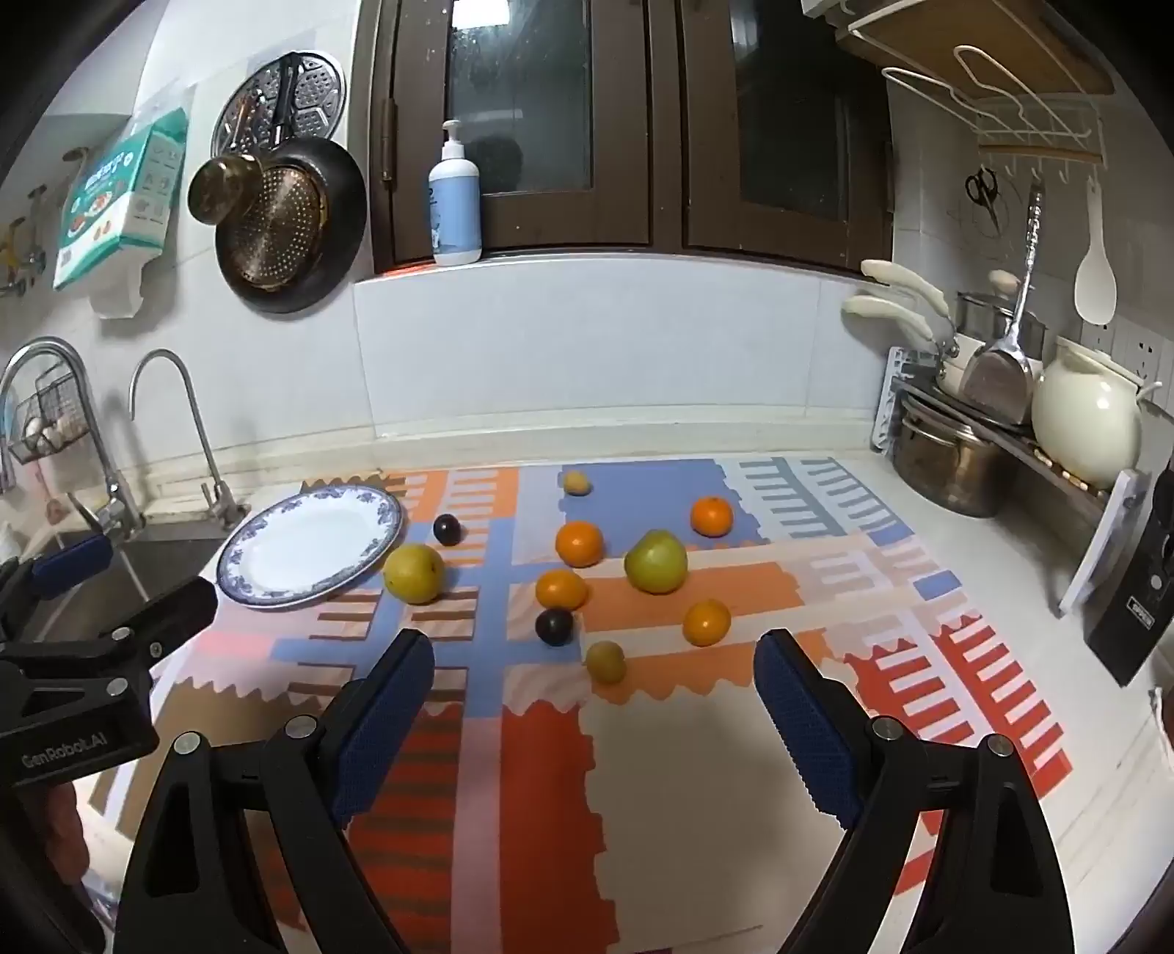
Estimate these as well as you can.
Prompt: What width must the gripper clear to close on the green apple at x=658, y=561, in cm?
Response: Approximately 4.8 cm

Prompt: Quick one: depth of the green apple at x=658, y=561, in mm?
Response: Approximately 334 mm

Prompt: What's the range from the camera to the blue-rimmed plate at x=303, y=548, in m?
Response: Approximately 0.401 m

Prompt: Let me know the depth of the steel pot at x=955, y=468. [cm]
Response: Approximately 43.6 cm

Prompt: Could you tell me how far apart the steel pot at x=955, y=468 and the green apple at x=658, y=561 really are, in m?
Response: Approximately 0.430 m

